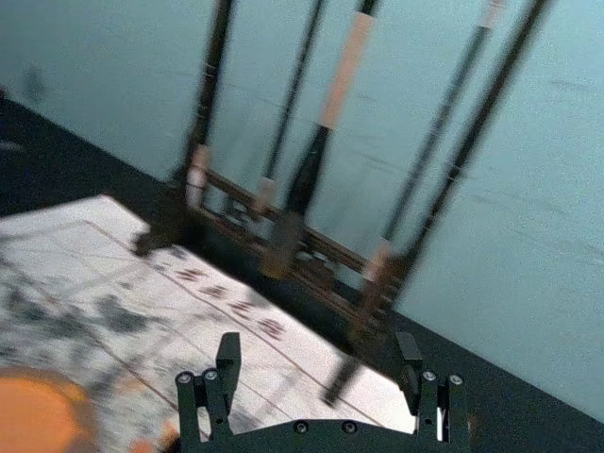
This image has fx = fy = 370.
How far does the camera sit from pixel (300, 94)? 0.438 meters
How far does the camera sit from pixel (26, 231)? 0.380 meters
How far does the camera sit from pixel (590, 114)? 0.320 meters
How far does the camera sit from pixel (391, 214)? 0.425 meters
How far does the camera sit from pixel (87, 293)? 0.331 meters
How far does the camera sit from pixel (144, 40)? 0.523 meters
